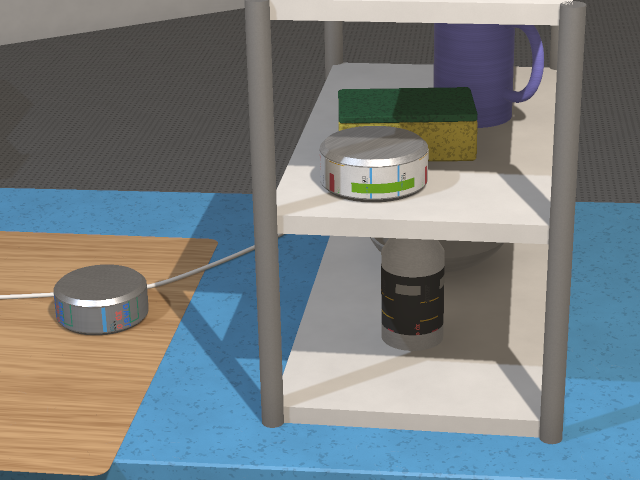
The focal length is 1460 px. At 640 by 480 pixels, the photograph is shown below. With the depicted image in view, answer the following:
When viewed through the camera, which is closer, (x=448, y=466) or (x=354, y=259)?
(x=448, y=466)

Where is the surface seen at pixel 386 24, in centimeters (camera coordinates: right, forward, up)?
(21.3, 467.6, 68.9)

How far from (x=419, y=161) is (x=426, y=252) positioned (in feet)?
0.402

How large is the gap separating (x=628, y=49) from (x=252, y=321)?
3.252 m

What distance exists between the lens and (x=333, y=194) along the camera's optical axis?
1.139 m

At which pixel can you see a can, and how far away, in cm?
[101, 299], 130.9 cm

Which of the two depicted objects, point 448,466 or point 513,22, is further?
point 448,466

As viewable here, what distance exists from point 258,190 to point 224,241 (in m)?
0.425

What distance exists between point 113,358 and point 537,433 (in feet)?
1.243

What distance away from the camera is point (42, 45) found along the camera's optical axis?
178.54 inches

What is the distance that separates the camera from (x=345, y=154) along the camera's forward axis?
1.120m

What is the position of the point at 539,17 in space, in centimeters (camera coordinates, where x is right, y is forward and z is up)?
(15.2, 101.4, 15.4)

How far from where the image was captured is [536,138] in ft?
4.088

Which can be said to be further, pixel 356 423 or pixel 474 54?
pixel 474 54

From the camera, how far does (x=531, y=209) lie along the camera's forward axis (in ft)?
3.623

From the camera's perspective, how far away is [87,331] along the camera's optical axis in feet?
4.317

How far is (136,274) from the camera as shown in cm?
135.6

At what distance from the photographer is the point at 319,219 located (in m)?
1.100
